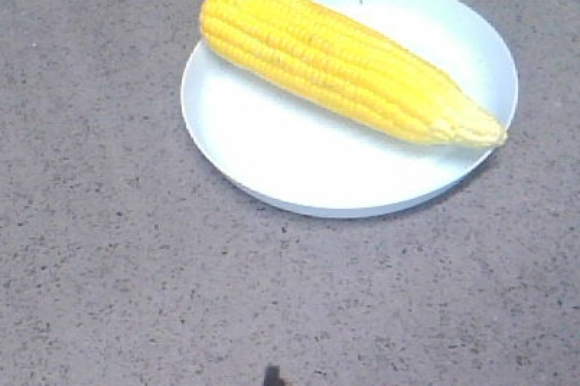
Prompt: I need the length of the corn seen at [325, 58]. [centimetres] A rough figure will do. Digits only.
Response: 18

